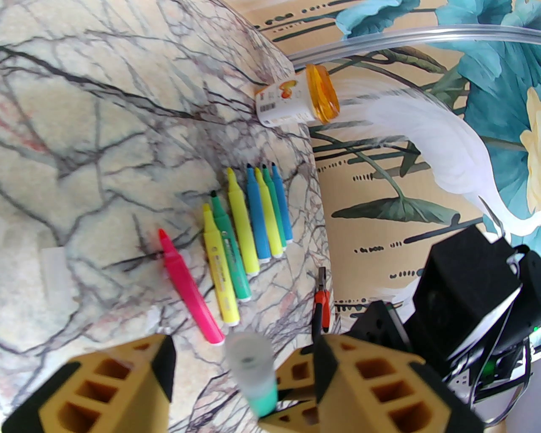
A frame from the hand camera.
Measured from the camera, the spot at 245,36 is 42.3 cm away.
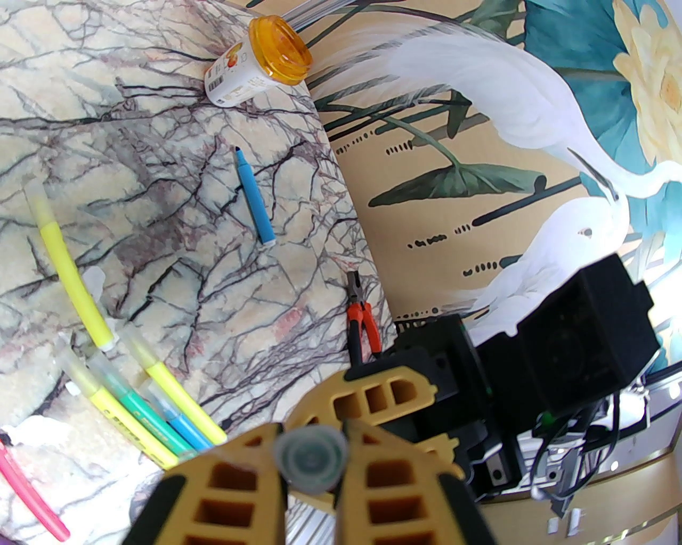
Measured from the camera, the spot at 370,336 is 55.5 cm away.
